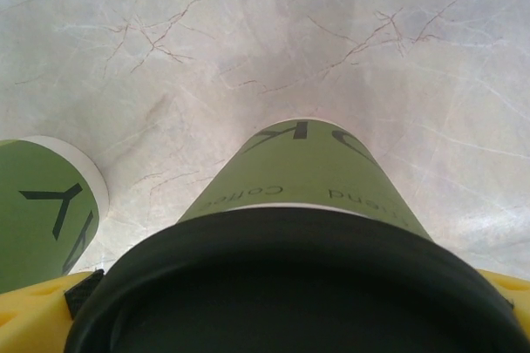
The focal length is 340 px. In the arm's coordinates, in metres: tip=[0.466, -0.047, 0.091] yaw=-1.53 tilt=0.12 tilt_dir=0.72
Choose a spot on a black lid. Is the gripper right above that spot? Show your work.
Black lid: at (270, 286)
Where the gripper would land: (287, 174)
Gap right in the image: about 0.001 m
Gap up in the image: about 0.028 m (measured parallel to the ground, though from here the point appears below the landing spot)
Image right, in the arm's axes = (cos(yaw), sin(yaw)) = (cos(-1.53), sin(-1.53)) = (0.041, -0.999)
Image up, in the arm's axes = (-sin(yaw), cos(yaw)) = (0.999, 0.041)
Move = gap right * image right + gap up * image up = 0.001 * (0.041, -0.999) + 0.028 * (0.999, 0.041) = (0.028, 0.000) m
Goal = tip + move = (0.466, -0.047) + (0.028, 0.000) = (0.494, -0.047) m
Length of the move = sqrt(0.028^2 + 0.000^2) = 0.028 m
Lined up (within 0.02 m)? 0.028 >= 0.02, so no
